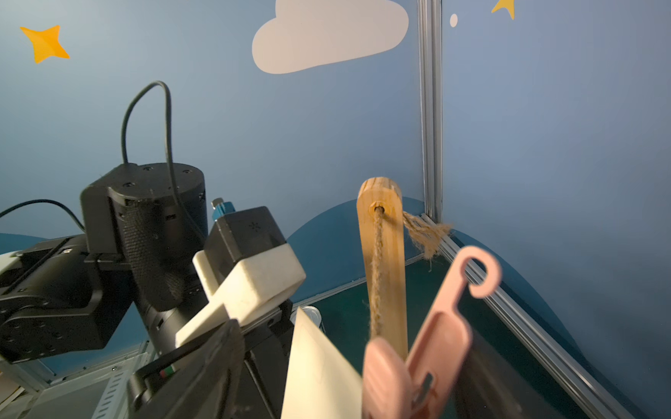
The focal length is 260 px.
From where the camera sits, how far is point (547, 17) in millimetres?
306

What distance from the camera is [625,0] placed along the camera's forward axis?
238 mm

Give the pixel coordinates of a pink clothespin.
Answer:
(426, 356)

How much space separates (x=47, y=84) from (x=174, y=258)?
444 mm

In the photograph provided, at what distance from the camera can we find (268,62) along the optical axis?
1.446ft

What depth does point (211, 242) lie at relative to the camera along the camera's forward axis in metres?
0.137

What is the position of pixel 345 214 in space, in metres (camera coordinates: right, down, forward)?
(0.025, 0.009, 0.620)

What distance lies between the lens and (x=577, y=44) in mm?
286

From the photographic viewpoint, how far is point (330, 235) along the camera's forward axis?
63.4cm

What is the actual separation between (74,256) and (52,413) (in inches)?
24.15

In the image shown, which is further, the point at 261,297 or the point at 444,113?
the point at 444,113

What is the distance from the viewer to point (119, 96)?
1.352ft

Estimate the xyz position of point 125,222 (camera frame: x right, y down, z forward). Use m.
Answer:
(-0.134, 0.007, 0.165)

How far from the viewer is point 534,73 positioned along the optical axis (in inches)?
13.44

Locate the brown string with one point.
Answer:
[376,277]

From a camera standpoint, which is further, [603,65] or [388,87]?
[388,87]

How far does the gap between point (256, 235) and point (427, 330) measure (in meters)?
0.090

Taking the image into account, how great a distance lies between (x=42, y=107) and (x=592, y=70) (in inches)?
30.12
